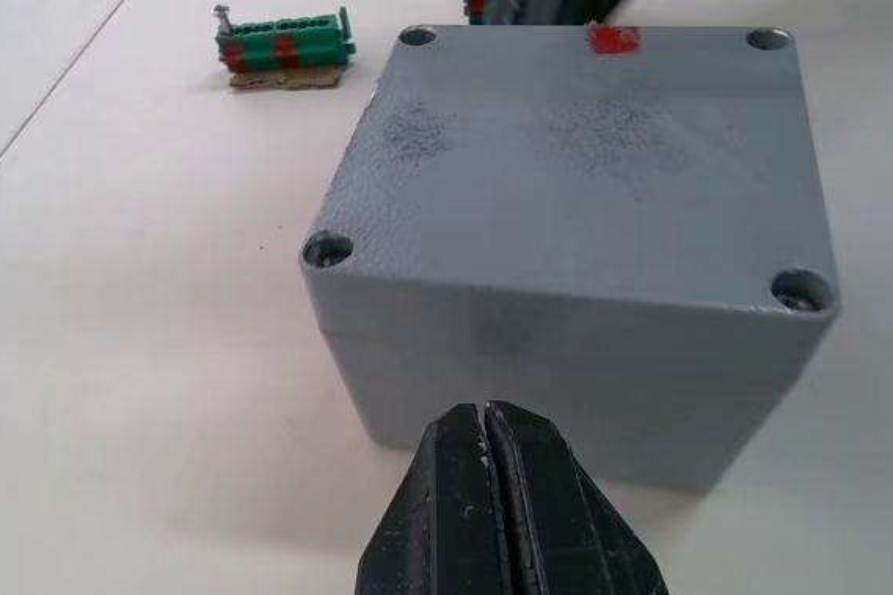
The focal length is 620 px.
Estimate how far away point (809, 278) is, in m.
0.080
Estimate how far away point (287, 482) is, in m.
0.125
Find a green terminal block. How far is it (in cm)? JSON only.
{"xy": [289, 43], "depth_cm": 20.0}
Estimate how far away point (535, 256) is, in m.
0.086
